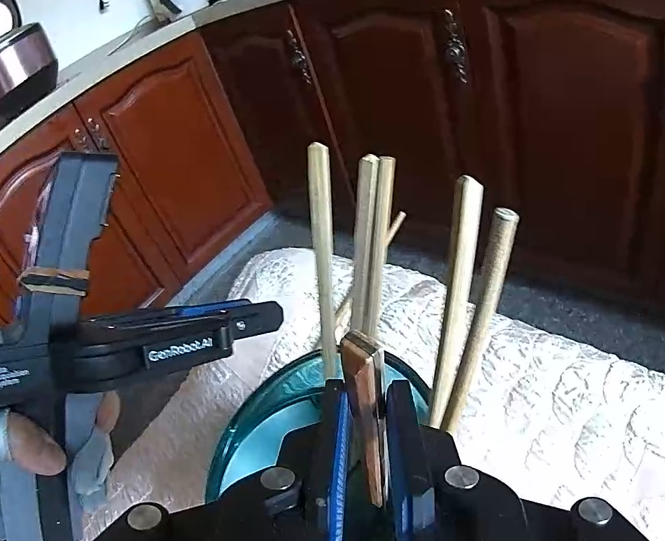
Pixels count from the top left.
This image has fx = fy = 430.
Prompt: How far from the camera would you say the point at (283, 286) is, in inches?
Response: The camera sees the point at (283, 286) at a depth of 15.2 in.

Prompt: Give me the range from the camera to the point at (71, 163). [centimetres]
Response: The camera sees the point at (71, 163) at a depth of 14.7 cm.

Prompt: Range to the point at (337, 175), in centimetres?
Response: The range from the camera to the point at (337, 175) is 114.6 cm.

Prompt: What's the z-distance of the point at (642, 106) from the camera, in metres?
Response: The point at (642, 106) sits 0.523 m from the camera.

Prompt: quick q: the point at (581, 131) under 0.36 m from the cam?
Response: no

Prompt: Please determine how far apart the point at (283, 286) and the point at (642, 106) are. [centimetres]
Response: The vector from the point at (283, 286) to the point at (642, 106) has a length of 61.9 cm.

